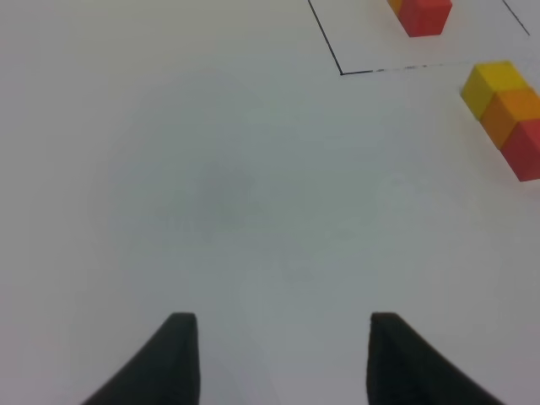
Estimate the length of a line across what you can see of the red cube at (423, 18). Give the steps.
Physical size ≈ 5.4 cm
Endpoints: (399, 18), (446, 18)
Apparent size = 446 - 399 = 47 px
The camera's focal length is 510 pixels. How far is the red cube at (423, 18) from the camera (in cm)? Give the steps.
Distance from the camera = focal length · physical size / apparent size = 510 · 5.4 / 47 = 58.6 cm
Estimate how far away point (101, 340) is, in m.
0.343
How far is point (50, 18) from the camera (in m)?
0.564
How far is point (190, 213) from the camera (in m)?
0.413
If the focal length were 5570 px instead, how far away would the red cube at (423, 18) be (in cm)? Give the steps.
Distance from the camera = focal length · physical size / apparent size = 5570 · 5.4 / 47 = 640.0 cm
